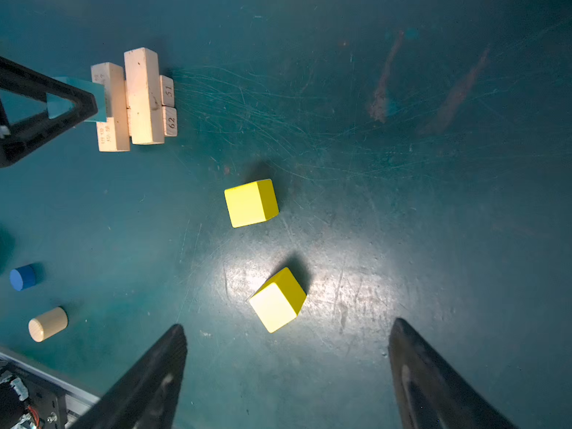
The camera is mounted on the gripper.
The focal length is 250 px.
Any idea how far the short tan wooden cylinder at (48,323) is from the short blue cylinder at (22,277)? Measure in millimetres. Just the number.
77
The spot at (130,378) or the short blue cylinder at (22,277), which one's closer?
spot at (130,378)
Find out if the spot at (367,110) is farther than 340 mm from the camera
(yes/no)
No.
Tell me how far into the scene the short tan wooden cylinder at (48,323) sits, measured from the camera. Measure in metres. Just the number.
0.331
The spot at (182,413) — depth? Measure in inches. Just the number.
11.9
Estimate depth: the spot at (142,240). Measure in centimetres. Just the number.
27.7
